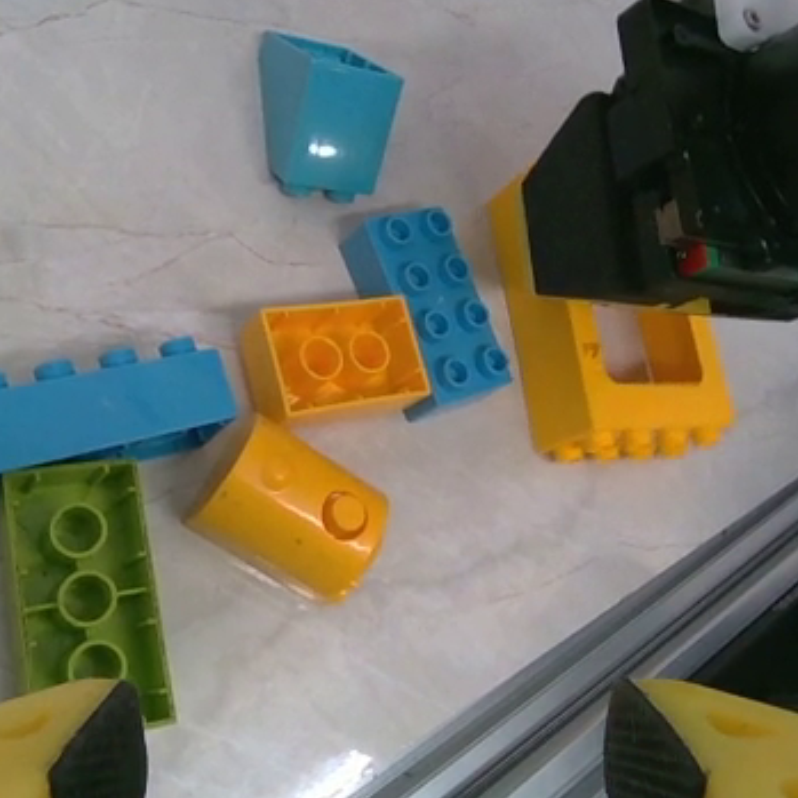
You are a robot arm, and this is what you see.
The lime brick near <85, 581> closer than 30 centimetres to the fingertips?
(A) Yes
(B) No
A
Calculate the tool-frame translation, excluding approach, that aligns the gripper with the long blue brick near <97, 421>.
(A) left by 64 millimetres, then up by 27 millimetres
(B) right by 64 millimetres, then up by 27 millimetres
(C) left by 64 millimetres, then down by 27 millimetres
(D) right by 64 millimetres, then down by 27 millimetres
C
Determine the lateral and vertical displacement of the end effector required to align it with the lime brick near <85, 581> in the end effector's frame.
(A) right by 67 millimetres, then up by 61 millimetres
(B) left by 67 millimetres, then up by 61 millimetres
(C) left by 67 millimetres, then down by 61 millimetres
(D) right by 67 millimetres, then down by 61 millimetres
C
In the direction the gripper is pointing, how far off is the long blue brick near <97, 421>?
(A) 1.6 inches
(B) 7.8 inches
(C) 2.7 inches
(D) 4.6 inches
D
